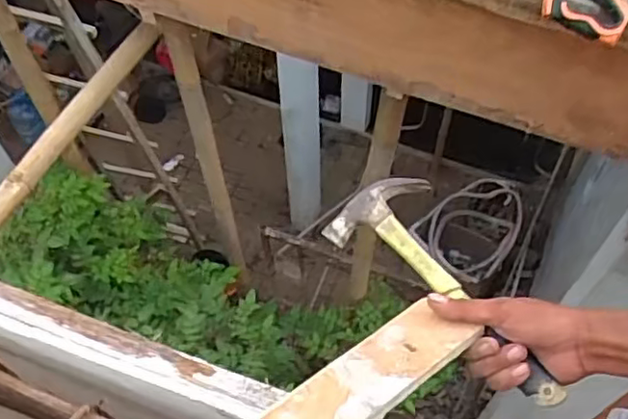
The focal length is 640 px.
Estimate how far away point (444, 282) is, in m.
0.595
